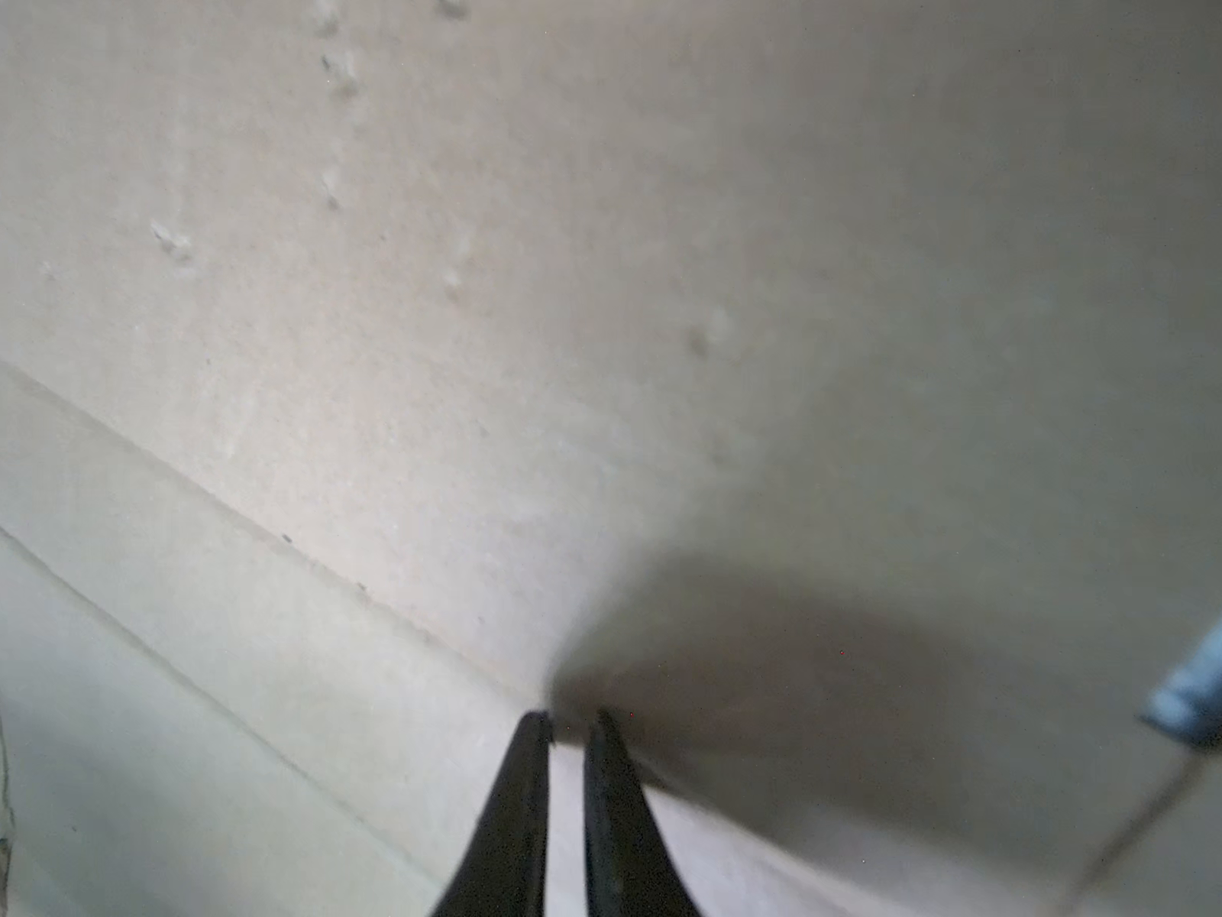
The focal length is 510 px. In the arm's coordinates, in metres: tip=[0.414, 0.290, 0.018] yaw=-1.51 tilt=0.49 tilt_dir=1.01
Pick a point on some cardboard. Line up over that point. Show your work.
Cardboard: at (496, 318)
Going straight down, the gripper lands at: (566, 731)
Offset right in the picture ≈ -0.012 m
Offset up in the picture ≈ 0.071 m
Picture right, in the arm's axes = (cos(yaw), sin(yaw)) = (cos(-1.51), sin(-1.51)) = (0.061, -0.998)
Picture up, in the arm's axes = (-sin(yaw), cos(yaw)) = (0.998, 0.061)
Move = offset right × picture right + offset up × picture up = -0.012 × (0.061, -0.998) + 0.071 × (0.998, 0.061) = (0.070, 0.016) m
New position = tip + move = (0.414, 0.290) + (0.070, 0.016) = (0.484, 0.306) m
Length of the move = √(0.070² + 0.016²) = 0.072 m
Already lined up (within 0.02 m)? 0.072 ≥ 0.02, so no
